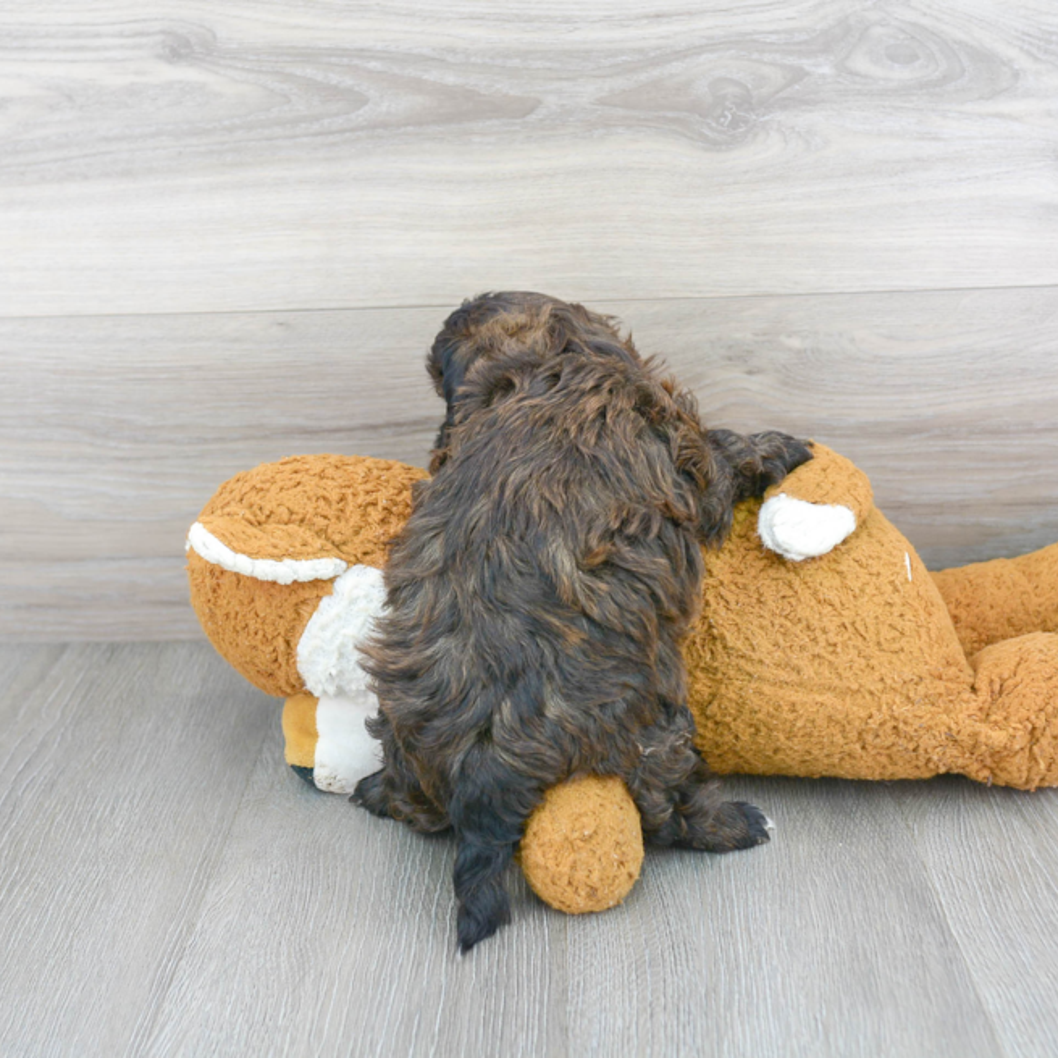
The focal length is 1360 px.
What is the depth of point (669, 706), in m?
0.584
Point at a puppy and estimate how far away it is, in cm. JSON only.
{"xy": [553, 590], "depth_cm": 54.7}
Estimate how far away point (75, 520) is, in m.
0.798
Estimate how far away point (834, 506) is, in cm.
60.9
